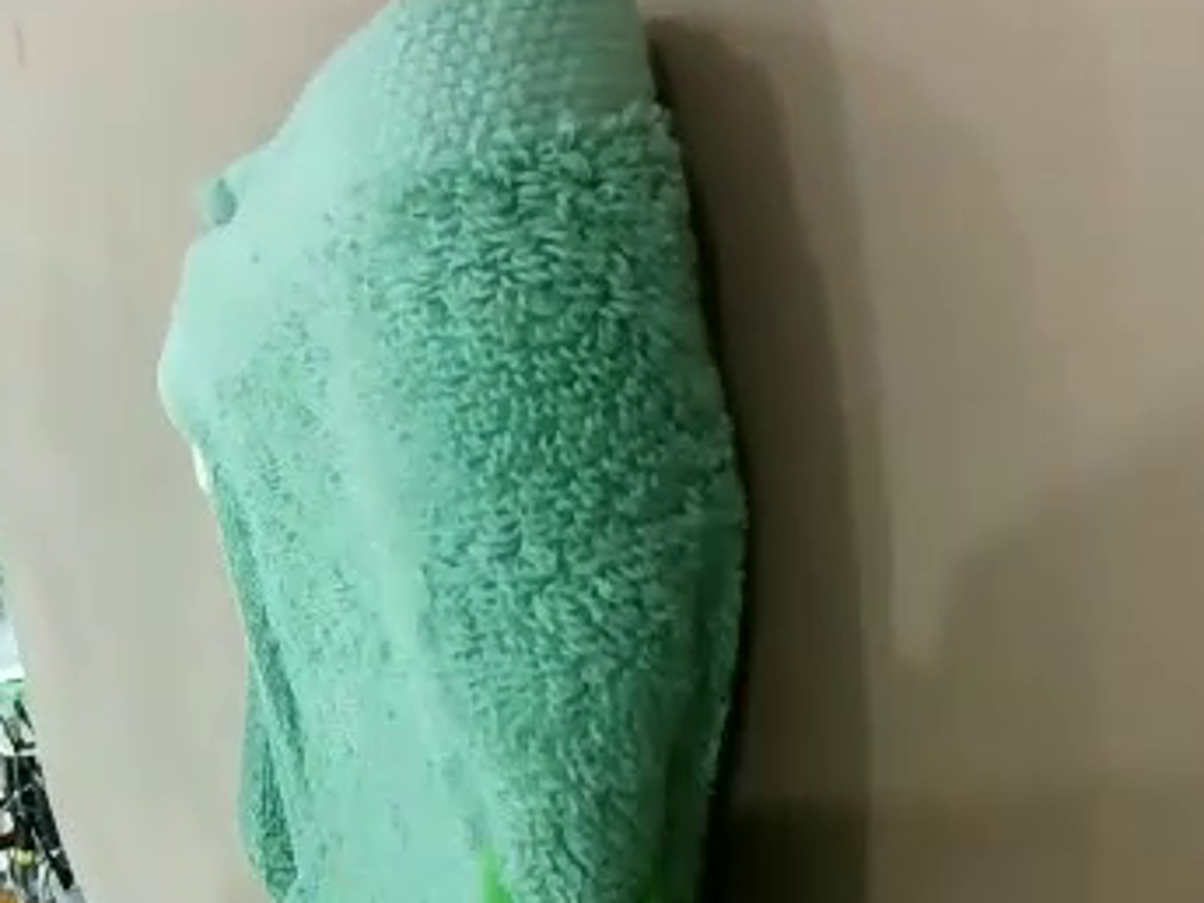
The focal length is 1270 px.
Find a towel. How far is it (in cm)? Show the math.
Pixel: (474, 533)
Opposite edges: (395, 2), (511, 890)
Size in pixels = sqrt((511 - 395)**2 + (890 - 2)**2) = 896 px
Actual size ~ 9.4 cm
Distance = focal length * actual size / size in pixels = 1270 * 9.4 / 896 = 13.3 cm
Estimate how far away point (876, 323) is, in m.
0.127
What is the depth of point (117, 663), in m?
0.488
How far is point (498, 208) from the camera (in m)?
0.121
